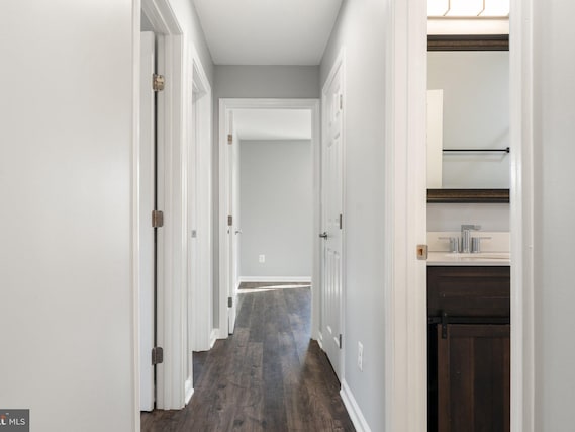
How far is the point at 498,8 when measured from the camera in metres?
2.46

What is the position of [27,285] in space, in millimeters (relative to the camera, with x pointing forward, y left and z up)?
(917, 524, -141)

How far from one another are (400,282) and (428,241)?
749mm

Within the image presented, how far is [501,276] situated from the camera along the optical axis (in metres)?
1.84

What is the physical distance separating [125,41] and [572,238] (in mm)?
1399

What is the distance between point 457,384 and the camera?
1.78 meters

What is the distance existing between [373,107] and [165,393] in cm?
190

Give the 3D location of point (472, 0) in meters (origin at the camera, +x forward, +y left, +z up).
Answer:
(2.44, -0.98, 1.15)

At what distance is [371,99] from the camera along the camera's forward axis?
7.15ft

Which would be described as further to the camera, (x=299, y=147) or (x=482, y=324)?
(x=299, y=147)

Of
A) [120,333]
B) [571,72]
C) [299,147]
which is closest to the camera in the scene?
[571,72]

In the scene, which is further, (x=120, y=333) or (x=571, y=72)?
(x=120, y=333)

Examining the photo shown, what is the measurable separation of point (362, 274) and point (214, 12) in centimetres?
209

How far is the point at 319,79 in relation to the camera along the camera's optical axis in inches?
164

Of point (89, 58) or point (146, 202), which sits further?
point (146, 202)

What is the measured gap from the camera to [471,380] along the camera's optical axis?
179 cm

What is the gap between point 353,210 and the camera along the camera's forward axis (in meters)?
2.63

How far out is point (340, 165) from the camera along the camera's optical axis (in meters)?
3.13

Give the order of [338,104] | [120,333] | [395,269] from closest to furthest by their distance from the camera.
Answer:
[120,333] < [395,269] < [338,104]

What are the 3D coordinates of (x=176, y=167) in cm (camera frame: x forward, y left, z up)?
(254, 62, 27)

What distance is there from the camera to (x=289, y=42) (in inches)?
145

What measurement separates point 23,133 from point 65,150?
0.17 m

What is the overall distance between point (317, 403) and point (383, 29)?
2053 millimetres
